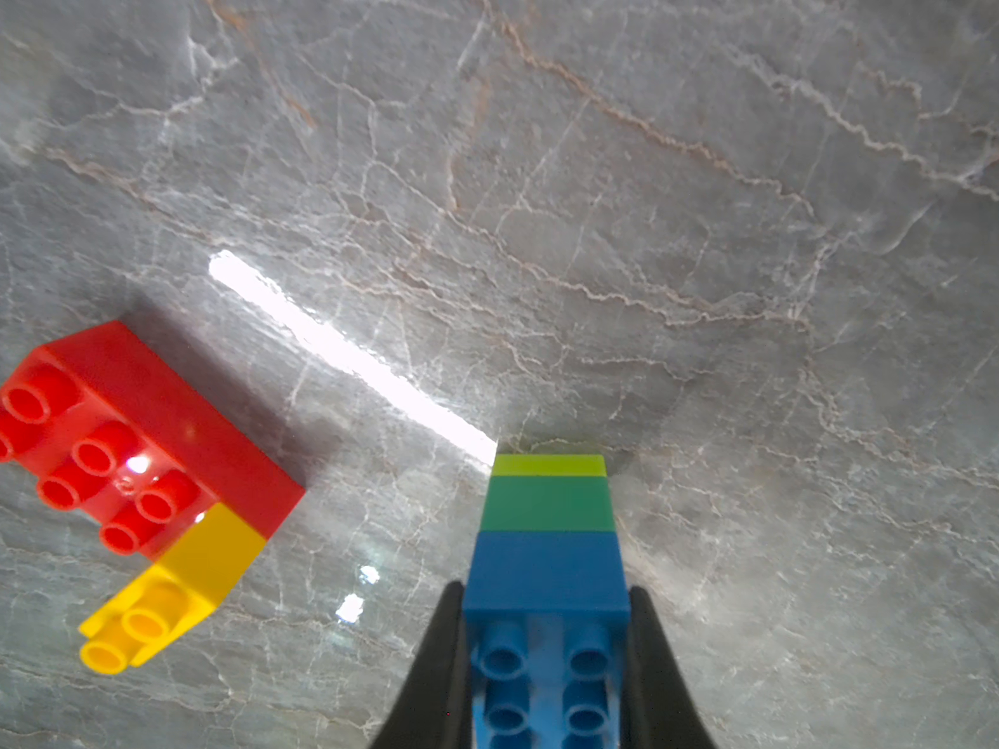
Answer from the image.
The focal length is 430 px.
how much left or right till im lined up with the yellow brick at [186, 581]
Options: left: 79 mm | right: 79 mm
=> left: 79 mm
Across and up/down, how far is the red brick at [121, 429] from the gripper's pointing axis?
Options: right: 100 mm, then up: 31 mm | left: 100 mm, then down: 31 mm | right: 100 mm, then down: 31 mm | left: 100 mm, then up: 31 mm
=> left: 100 mm, then up: 31 mm
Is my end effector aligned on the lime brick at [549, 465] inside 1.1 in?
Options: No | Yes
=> Yes
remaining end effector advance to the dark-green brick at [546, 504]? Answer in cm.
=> 1.7 cm
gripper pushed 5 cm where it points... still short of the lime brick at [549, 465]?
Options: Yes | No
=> No
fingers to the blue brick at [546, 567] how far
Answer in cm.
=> 1.4 cm
